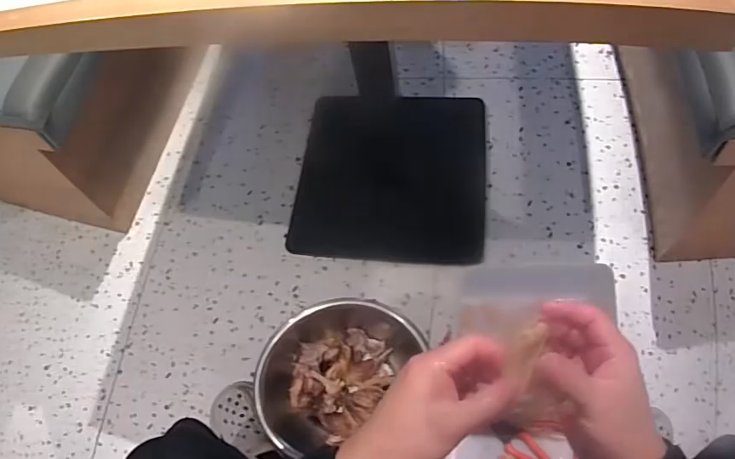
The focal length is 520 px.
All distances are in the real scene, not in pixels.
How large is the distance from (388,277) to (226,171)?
431 millimetres

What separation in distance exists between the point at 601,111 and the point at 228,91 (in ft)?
2.878

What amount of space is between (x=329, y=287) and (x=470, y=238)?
281mm

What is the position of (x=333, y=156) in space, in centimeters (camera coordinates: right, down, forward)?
(-7.4, -15.6, 110.9)

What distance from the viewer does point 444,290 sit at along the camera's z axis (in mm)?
965

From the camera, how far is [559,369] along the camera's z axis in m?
0.350

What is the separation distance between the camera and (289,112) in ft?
3.828

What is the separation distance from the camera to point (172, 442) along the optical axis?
0.477 metres

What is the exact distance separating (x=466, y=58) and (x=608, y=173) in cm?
42.6

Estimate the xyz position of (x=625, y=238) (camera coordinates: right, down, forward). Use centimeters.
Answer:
(51.2, 4.2, 94.8)

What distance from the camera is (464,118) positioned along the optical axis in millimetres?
1106

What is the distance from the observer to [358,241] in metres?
1.028

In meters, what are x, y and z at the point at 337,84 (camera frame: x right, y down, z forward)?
(-0.068, -0.341, 1.206)

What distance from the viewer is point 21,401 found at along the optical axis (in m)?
0.916

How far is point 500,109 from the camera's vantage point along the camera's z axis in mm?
1090

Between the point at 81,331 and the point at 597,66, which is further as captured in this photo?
the point at 597,66

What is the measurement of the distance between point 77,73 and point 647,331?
3.680 ft

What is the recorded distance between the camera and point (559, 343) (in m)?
0.395

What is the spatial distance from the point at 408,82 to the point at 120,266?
2.490 feet
